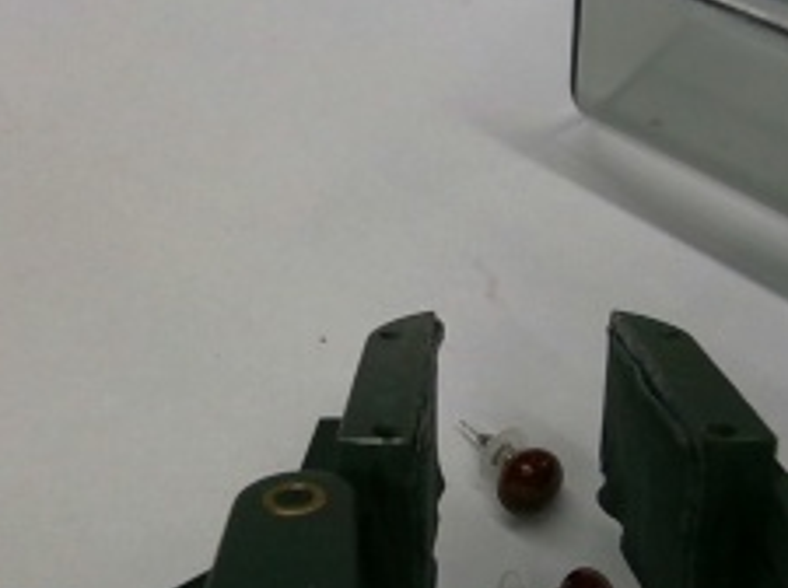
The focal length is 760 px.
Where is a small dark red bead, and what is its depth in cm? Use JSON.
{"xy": [534, 470], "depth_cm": 12.1}
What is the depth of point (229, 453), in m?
0.133
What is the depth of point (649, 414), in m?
0.081
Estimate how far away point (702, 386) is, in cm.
7.9
